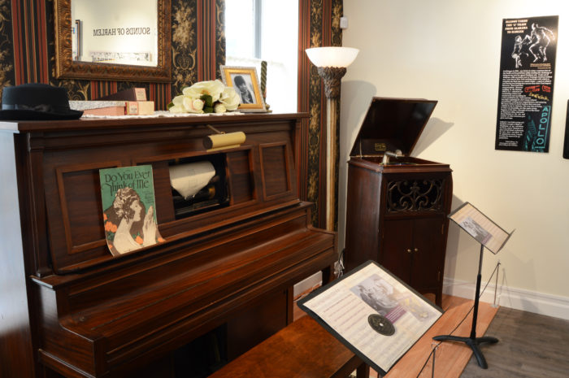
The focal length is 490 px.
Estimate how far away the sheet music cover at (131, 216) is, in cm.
166.0
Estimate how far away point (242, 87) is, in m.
2.455
